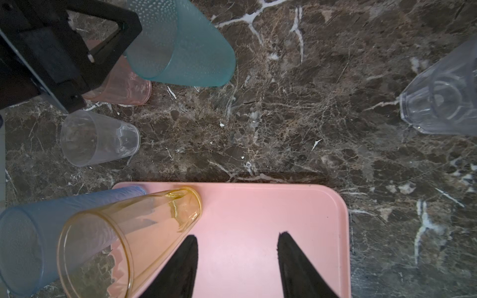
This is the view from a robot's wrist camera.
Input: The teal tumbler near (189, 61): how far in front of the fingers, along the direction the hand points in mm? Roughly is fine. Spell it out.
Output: one hundred twenty-six millimetres
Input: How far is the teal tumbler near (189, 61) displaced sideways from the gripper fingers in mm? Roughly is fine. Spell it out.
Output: forty-seven millimetres left
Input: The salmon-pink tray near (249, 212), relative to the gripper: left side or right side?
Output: right
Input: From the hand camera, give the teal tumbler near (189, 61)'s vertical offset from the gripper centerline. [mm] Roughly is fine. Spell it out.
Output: eighty-four millimetres up
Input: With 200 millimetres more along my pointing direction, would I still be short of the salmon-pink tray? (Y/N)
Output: N
